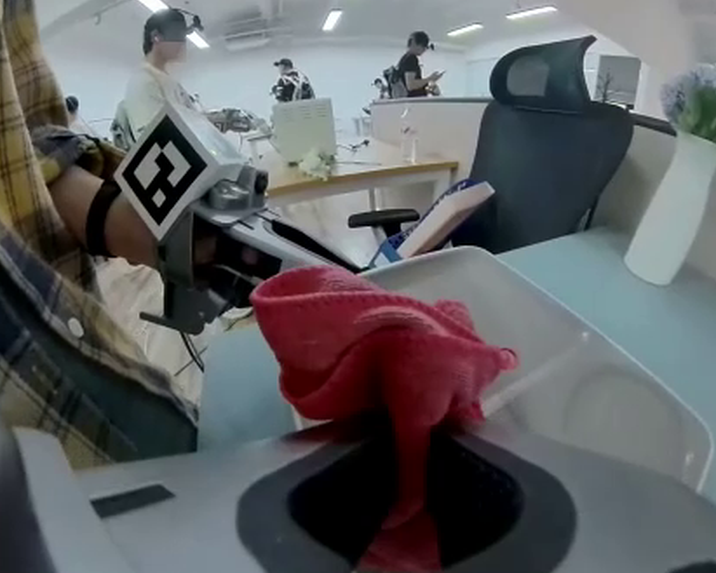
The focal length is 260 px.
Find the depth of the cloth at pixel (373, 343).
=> The depth is 0.094 metres.
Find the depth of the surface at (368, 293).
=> The depth is 0.098 metres.
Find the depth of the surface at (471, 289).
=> The depth is 0.200 metres.
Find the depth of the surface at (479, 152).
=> The depth is 0.692 metres.
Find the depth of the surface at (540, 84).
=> The depth is 0.408 metres.
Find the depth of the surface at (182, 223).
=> The depth is 0.156 metres.
